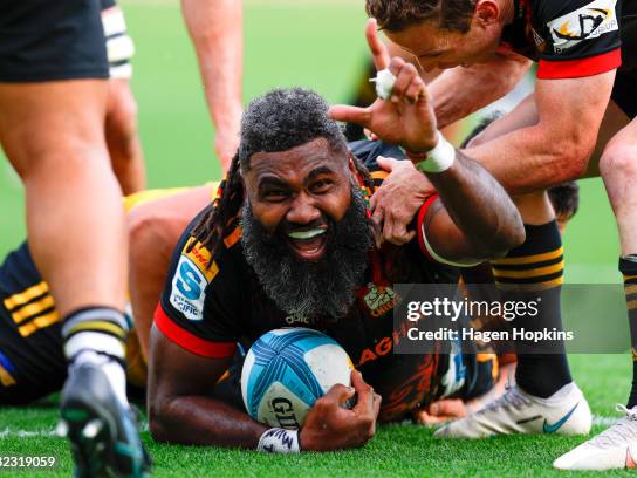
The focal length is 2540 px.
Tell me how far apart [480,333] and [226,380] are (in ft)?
5.37

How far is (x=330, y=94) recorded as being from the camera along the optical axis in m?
35.2

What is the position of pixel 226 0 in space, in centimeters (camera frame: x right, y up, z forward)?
(-42, 108, 1148)

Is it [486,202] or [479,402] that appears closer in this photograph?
[486,202]

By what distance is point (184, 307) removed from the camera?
877 cm

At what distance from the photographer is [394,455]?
27.9 feet

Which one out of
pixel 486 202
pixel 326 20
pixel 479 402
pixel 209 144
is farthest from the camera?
pixel 326 20

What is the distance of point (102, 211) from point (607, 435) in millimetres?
2139

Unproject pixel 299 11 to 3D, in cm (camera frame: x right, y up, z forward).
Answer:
(-45, 530, 5897)

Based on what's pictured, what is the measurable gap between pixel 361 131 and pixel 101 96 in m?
6.30

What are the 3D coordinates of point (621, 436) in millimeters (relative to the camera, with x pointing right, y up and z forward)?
(925, -603, 7746)

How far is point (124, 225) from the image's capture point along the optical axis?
21.4 ft

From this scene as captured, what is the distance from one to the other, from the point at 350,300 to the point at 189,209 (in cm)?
225

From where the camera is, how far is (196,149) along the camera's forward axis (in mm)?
30647

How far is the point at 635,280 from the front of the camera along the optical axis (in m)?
7.99

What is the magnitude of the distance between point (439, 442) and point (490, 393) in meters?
1.91

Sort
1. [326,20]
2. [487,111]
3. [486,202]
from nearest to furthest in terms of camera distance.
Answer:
1. [486,202]
2. [487,111]
3. [326,20]

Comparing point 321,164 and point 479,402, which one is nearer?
point 321,164

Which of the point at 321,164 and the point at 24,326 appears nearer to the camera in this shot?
the point at 321,164

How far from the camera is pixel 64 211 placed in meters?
6.35

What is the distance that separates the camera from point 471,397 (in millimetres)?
10943

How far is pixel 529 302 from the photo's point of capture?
9.86 meters

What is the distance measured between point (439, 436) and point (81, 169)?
3.33 metres
